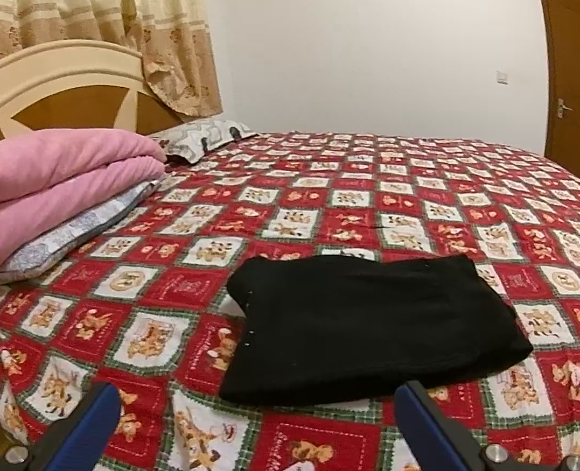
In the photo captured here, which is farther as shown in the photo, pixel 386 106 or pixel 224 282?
pixel 386 106

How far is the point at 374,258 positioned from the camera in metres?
0.441

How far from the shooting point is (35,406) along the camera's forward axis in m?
0.235

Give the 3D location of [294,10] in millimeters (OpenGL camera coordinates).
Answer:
(80, 1564, -1888)

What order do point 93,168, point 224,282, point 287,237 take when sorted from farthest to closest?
point 93,168 > point 287,237 > point 224,282

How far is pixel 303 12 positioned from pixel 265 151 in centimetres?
147.4

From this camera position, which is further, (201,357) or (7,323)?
(7,323)

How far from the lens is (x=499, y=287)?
0.382 metres

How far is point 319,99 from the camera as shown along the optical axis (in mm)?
2134

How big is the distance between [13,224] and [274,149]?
2.998ft

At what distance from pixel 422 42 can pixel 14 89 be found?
90.33 inches

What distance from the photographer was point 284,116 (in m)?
2.204

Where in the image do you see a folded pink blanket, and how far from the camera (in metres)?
(44, 196), 0.461 metres

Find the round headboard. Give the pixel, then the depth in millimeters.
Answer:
[12,99], 629 millimeters

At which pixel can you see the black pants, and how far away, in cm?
(367, 328), 27.6 cm

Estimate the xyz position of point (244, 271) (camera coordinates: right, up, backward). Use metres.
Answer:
(-0.047, -0.037, -0.338)

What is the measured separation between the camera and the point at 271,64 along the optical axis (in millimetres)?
2059

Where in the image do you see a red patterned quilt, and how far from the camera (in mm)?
(426, 202), 660 mm

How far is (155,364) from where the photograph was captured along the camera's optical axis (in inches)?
11.19

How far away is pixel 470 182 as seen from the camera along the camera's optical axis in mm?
799

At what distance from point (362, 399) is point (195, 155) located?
0.957 metres
